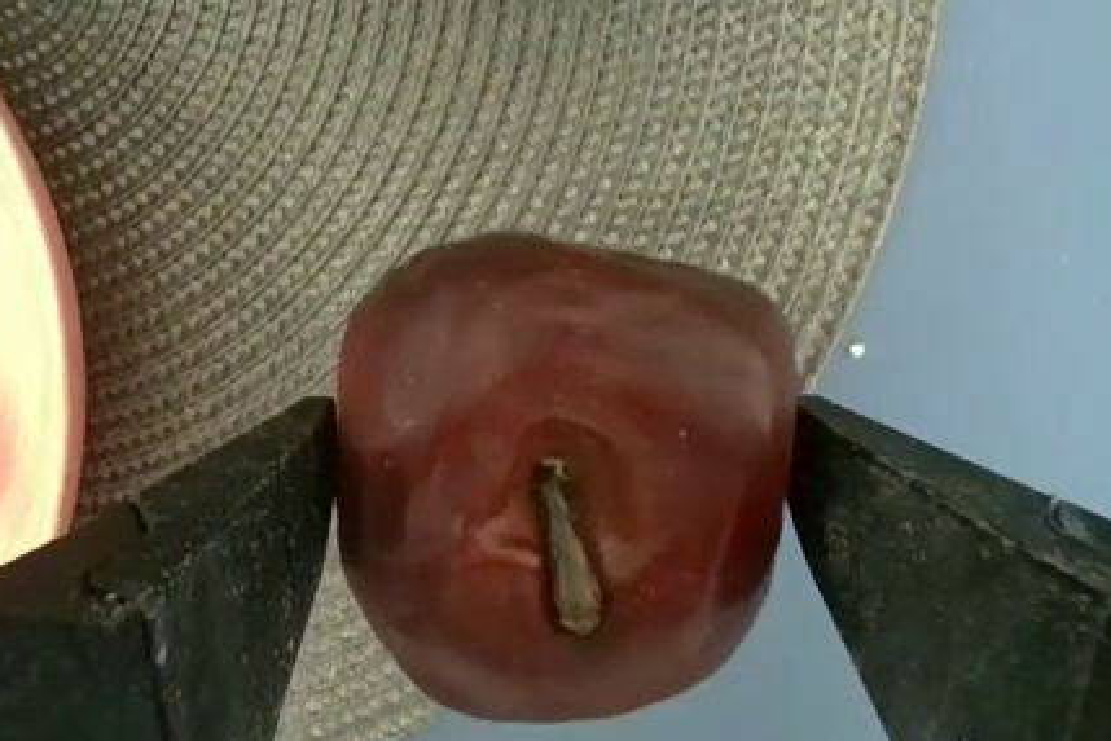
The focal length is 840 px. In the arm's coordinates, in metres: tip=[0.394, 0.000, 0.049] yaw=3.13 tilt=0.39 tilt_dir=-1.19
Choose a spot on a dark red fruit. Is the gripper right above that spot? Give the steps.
Dark red fruit: at (565, 490)
Spot straight below the gripper: (554, 426)
Error right in the picture: about 0.003 m
Error up in the picture: about -0.003 m
Picture right, in the arm's axes = (cos(yaw), sin(yaw)) = (cos(3.13), sin(3.13)) = (-1.000, 0.012)
Picture up, in the arm's axes = (-sin(yaw), cos(yaw)) = (-0.012, -1.000)
Move = error right * picture right + error up * picture up = 0.003 * (-1.000, 0.012) + (-0.003) * (-0.012, -1.000) = (-0.003, 0.003) m
New position = tip + move = (0.394, 0.000) + (-0.003, 0.003) = (0.391, 0.003) m
Length of the move = sqrt((-0.003)^2 + 0.003^2) = 0.004 m
Lined up (within 0.02 m)? 0.004 < 0.02, so yes
